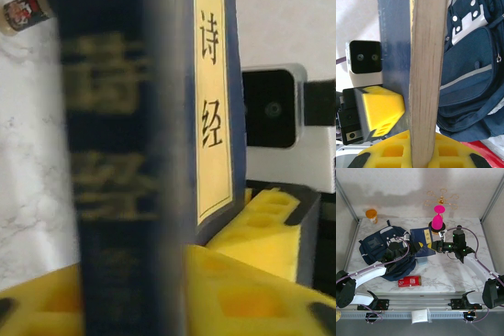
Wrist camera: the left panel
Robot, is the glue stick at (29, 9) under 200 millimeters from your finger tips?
no
